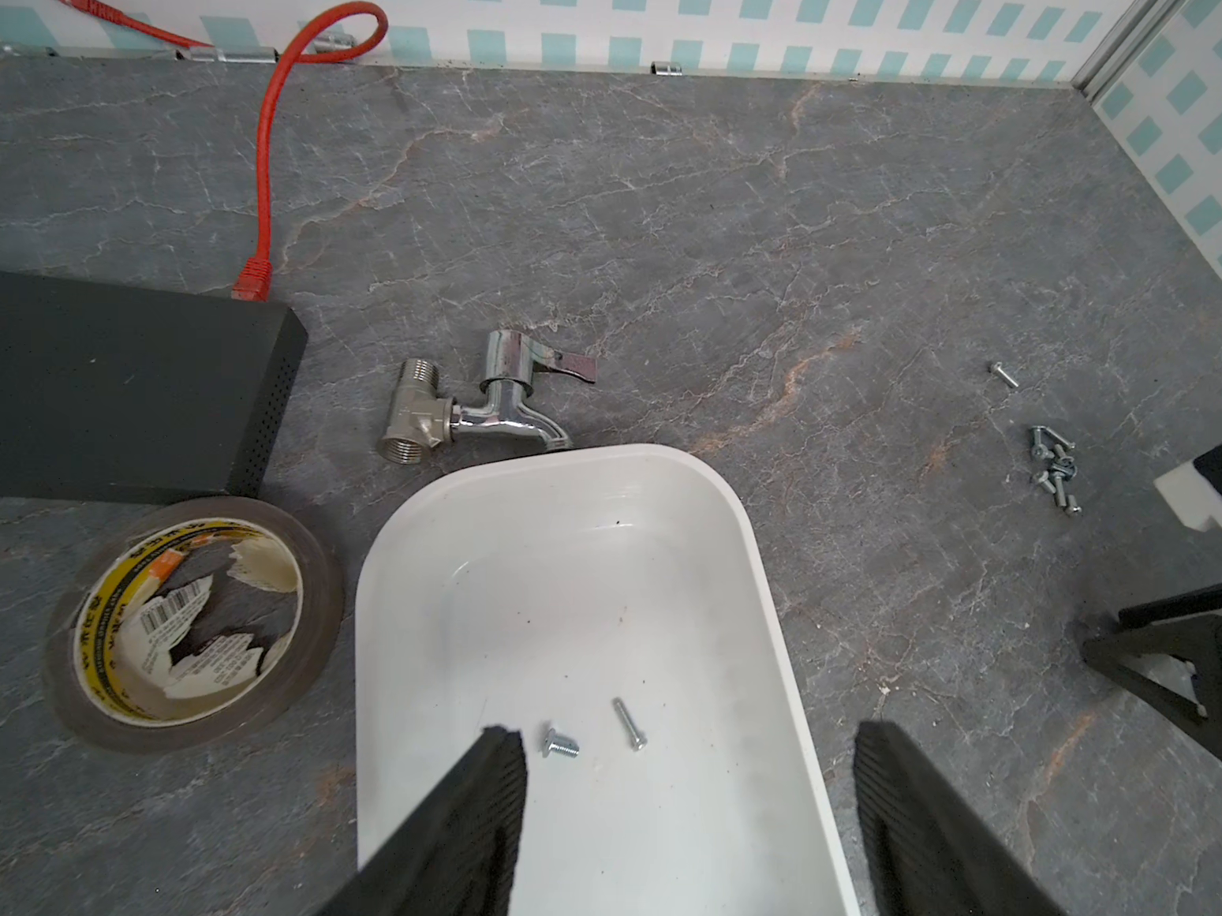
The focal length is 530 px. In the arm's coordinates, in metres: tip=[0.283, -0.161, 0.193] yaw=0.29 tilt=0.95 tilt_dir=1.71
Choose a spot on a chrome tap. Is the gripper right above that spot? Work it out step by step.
Chrome tap: pixel (425, 422)
Spot straight below the gripper: (605, 750)
Error right in the image ≈ -0.104 m
Error up in the image ≈ 0.143 m
Image right, in the arm's axes = (cos(yaw), sin(yaw)) = (cos(0.29), sin(0.29)) = (0.958, 0.286)
Image up, in the arm's axes = (-sin(yaw), cos(yaw)) = (-0.286, 0.958)
Move = error right × image right + error up × image up = -0.104 × (0.958, 0.286) + 0.143 × (-0.286, 0.958) = (-0.141, 0.107) m
New position = tip + move = (0.283, -0.161) + (-0.141, 0.107) = (0.142, -0.054) m
Length of the move = √((-0.141)² + 0.107²) = 0.177 m
Lined up (within 0.02 m)? 0.177 ≥ 0.02, so no
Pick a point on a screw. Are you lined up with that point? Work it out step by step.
Screw: pixel (636, 738)
Spot straight below the gripper: (605, 750)
Error right in the image ≈ 0.014 m
Error up in the image ≈ 0.005 m
Image right, in the arm's axes = (cos(yaw), sin(yaw)) = (cos(0.29), sin(0.29)) = (0.958, 0.286)
Image up, in the arm's axes = (-sin(yaw), cos(yaw)) = (-0.286, 0.958)
Move = error right × image right + error up × image up = 0.014 × (0.958, 0.286) + 0.005 × (-0.286, 0.958) = (0.012, 0.009) m
New position = tip + move = (0.283, -0.161) + (0.012, 0.009) = (0.295, -0.152) m
Length of the move = √(0.012² + 0.009²) = 0.015 m
Lined up (within 0.02 m)? 0.015 < 0.02, so yes
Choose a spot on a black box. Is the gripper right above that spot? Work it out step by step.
Black box: pixel (88, 389)
Spot straight below the gripper: (605, 750)
Error right in the image ≈ -0.248 m
Error up in the image ≈ 0.140 m
Image right, in the arm's axes = (cos(yaw), sin(yaw)) = (cos(0.29), sin(0.29)) = (0.958, 0.286)
Image up, in the arm's axes = (-sin(yaw), cos(yaw)) = (-0.286, 0.958)
Move = error right × image right + error up × image up = -0.248 × (0.958, 0.286) + 0.140 × (-0.286, 0.958) = (-0.278, 0.063) m
New position = tip + move = (0.283, -0.161) + (-0.278, 0.063) = (0.005, -0.098) m
Length of the move = √((-0.278)² + 0.063²) = 0.285 m
Lined up (within 0.02 m)? 0.285 ≥ 0.02, so no
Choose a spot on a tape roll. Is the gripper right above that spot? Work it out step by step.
Tape roll: pixel (194, 622)
Spot straight below the gripper: (605, 750)
Error right in the image ≈ -0.187 m
Error up in the image ≈ 0.048 m
Image right, in the arm's axes = (cos(yaw), sin(yaw)) = (cos(0.29), sin(0.29)) = (0.958, 0.286)
Image up, in the arm's axes = (-sin(yaw), cos(yaw)) = (-0.286, 0.958)
Move = error right × image right + error up × image up = -0.187 × (0.958, 0.286) + 0.048 × (-0.286, 0.958) = (-0.193, -0.007) m
New position = tip + move = (0.283, -0.161) + (-0.193, -0.007) = (0.090, -0.168) m
Length of the move = √((-0.193)² + (-0.007)²) = 0.193 m
Lined up (within 0.02 m)? 0.193 ≥ 0.02, so no
